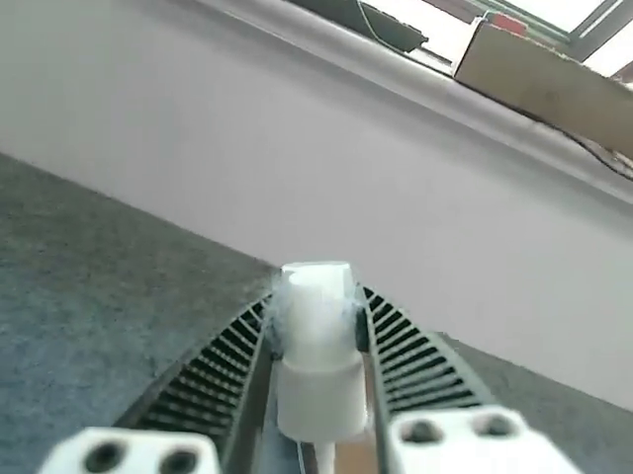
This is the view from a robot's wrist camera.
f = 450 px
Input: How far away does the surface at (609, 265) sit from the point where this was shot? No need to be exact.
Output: Approximately 50 cm.
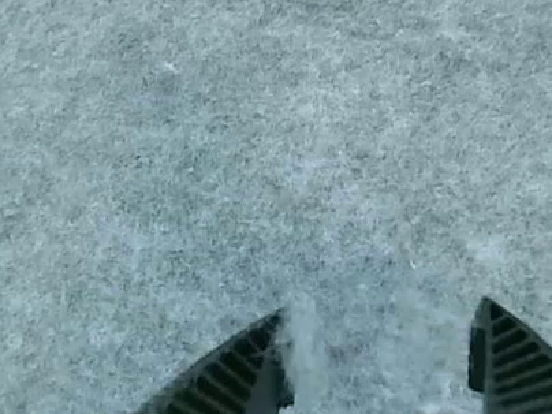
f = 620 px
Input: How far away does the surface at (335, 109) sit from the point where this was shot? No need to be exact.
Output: Approximately 19 cm.
